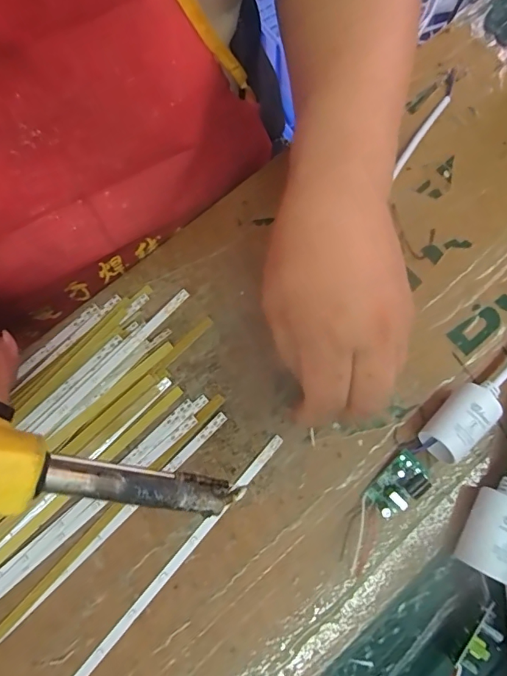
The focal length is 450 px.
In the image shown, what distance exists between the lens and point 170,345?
0.972 ft

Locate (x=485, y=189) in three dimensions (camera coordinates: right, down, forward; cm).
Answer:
(16.7, -10.8, 32.3)

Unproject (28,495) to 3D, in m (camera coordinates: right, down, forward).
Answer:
(-0.088, 0.061, 0.178)

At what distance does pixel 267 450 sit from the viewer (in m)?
0.279

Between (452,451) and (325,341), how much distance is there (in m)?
0.104

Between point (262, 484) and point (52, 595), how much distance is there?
0.134 meters

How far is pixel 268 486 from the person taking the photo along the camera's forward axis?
275 mm

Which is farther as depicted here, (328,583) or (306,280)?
(328,583)

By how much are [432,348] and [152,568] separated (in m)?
0.219

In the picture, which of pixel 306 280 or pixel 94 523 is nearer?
pixel 306 280

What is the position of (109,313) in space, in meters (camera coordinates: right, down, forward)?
(-0.096, -0.016, 0.300)

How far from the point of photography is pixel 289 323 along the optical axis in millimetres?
231

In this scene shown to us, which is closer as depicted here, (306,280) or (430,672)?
(306,280)

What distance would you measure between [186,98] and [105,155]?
5.5cm

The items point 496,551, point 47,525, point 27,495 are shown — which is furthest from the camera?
point 47,525

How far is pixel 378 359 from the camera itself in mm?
221

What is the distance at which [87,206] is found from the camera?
0.262 m

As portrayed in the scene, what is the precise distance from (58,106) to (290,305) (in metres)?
0.153

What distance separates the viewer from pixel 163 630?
257 mm

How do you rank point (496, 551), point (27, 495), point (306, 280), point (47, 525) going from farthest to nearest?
1. point (47, 525)
2. point (496, 551)
3. point (306, 280)
4. point (27, 495)

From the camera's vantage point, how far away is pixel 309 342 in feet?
0.711

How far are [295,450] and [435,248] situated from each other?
6.75 inches

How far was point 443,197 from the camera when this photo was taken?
322 millimetres
